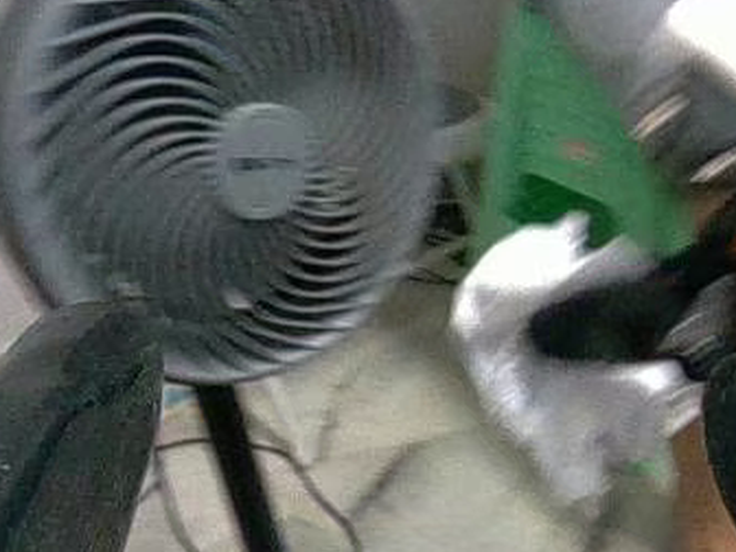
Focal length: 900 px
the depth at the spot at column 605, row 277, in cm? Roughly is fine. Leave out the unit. 25
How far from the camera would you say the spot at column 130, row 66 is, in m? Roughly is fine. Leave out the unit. 0.43
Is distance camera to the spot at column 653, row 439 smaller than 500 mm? yep
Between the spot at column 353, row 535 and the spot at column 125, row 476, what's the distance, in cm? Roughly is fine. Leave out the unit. 102
